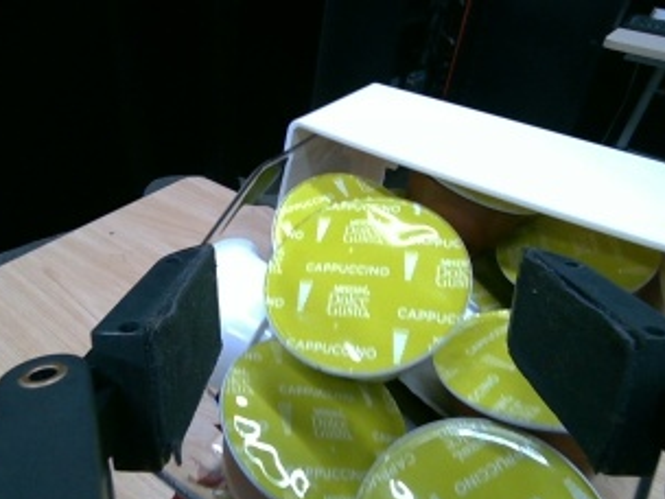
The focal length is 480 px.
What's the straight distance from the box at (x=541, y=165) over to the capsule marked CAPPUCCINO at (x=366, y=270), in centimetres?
approx. 8 centimetres
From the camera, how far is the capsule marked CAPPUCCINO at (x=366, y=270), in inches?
approx. 5 inches
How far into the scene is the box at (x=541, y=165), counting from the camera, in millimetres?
approx. 161 millimetres
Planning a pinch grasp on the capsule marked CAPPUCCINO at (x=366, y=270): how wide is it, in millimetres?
approx. 53 millimetres
